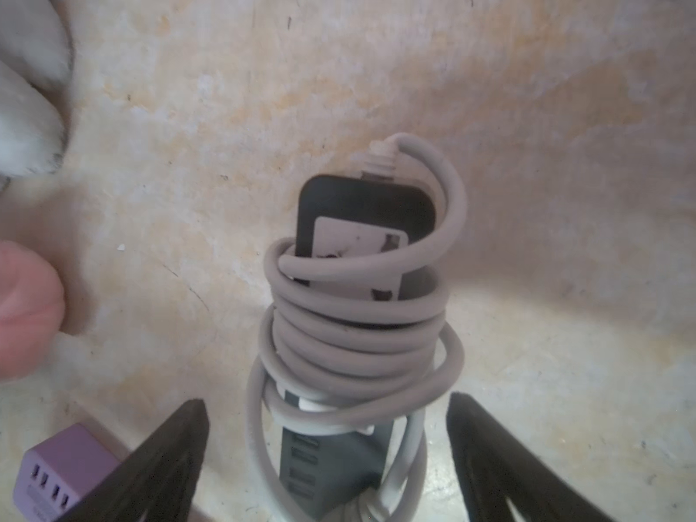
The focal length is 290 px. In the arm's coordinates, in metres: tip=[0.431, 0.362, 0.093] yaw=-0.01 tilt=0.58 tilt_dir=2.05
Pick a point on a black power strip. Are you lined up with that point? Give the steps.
Black power strip: at (361, 203)
Where the gripper would land: (330, 417)
Error right in the image ≈ 0.010 m
Error up in the image ≈ 0.068 m
Image right, in the arm's axes = (cos(yaw), sin(yaw)) = (cos(-0.01), sin(-0.01)) = (1.000, -0.010)
Image up, in the arm's axes = (-sin(yaw), cos(yaw)) = (0.010, 1.000)
Move = error right × image right + error up × image up = 0.010 × (1.000, -0.010) + 0.068 × (0.010, 1.000) = (0.011, 0.068) m
Target = tip + move = (0.431, 0.362) + (0.011, 0.068) = (0.442, 0.430) m
Length of the move = √(0.011² + 0.068²) = 0.069 m
Lined up (within 0.02 m)? 0.069 ≥ 0.02, so no
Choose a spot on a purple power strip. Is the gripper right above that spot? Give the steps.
Purple power strip: at (61, 464)
Where the gripper would land: (330, 417)
Error right in the image ≈ -0.219 m
Error up in the image ≈ -0.086 m
Image right, in the arm's axes = (cos(yaw), sin(yaw)) = (cos(-0.01), sin(-0.01)) = (1.000, -0.010)
Image up, in the arm's axes = (-sin(yaw), cos(yaw)) = (0.010, 1.000)
Move = error right × image right + error up × image up = -0.219 × (1.000, -0.010) + (-0.086) × (0.010, 1.000) = (-0.220, -0.084) m
Target = tip + move = (0.431, 0.362) + (-0.220, -0.084) = (0.211, 0.278) m
Length of the move = √((-0.220)² + (-0.084)²) = 0.235 m
Lined up (within 0.02 m)? 0.235 ≥ 0.02, so no
